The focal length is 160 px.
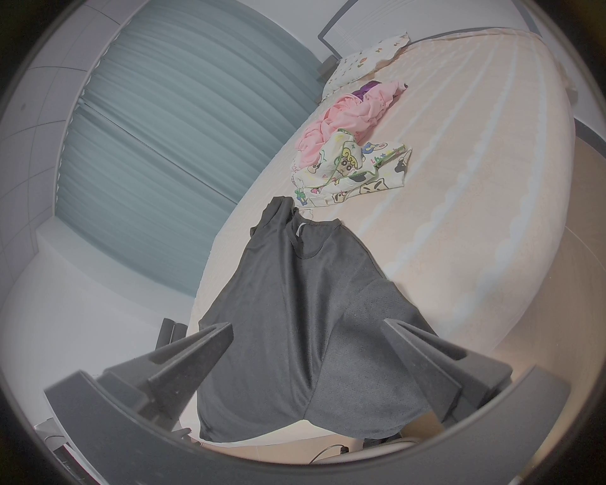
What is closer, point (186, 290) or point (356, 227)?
point (356, 227)

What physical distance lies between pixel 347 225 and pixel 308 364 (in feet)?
0.64

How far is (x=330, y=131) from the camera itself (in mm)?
293

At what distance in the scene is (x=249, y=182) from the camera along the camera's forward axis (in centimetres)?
157.7

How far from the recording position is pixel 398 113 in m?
0.27

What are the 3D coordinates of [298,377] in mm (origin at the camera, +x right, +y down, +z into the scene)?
(-5, 158, 159)

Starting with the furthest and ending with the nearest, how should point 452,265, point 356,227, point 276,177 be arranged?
point 276,177 > point 356,227 > point 452,265

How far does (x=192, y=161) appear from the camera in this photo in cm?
129.4

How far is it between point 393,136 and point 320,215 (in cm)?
21.2

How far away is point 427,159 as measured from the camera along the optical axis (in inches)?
6.95

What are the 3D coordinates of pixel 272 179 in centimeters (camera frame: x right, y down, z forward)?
(-14.8, -31.7, 77.5)

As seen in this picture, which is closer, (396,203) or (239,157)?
(396,203)

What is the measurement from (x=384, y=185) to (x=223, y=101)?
170.2 cm

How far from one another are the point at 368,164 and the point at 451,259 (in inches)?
7.39

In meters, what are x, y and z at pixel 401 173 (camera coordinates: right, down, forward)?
(0.138, -0.096, 0.195)

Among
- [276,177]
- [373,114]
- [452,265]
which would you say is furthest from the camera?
[276,177]

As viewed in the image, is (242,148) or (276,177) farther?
(242,148)

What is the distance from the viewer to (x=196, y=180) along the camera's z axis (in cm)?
140.2

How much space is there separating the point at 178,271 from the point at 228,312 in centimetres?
211.7

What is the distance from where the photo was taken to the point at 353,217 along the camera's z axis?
0.787 feet

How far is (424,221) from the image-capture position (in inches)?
5.95

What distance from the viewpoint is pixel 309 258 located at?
261mm

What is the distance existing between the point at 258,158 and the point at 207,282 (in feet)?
4.10
